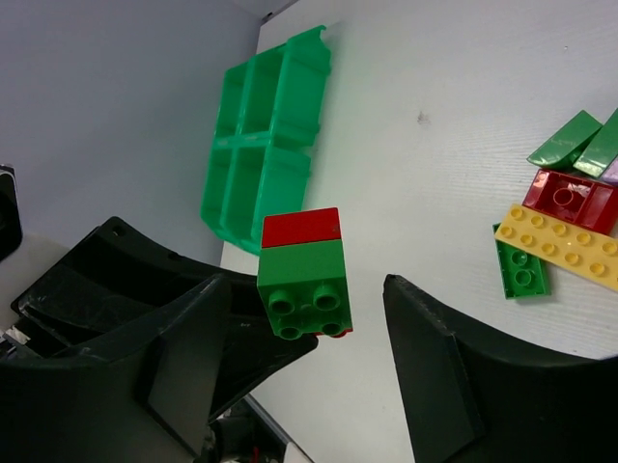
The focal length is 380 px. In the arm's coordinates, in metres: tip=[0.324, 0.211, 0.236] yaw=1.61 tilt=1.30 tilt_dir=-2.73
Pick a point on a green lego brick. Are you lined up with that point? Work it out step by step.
Green lego brick: pixel (563, 149)
Spot straight below the gripper: (305, 282)
Offset right in the image ≈ 0.030 m
Offset up in the image ≈ 0.106 m
Image right, in the arm's axes = (cos(yaw), sin(yaw)) = (cos(1.61), sin(1.61)) = (-0.039, 0.999)
Image up, in the arm's axes = (-sin(yaw), cos(yaw)) = (-0.999, -0.039)
Move = offset right × image right + offset up × image up = 0.030 × (-0.039, 0.999) + 0.106 × (-0.999, -0.039) = (-0.107, 0.026) m
Goal = tip + move = (0.324, 0.211) + (-0.107, 0.026) = (0.217, 0.237) m
Length of the move = √((-0.107)² + 0.026²) = 0.110 m
Lined up (within 0.02 m)? 0.110 ≥ 0.02, so no
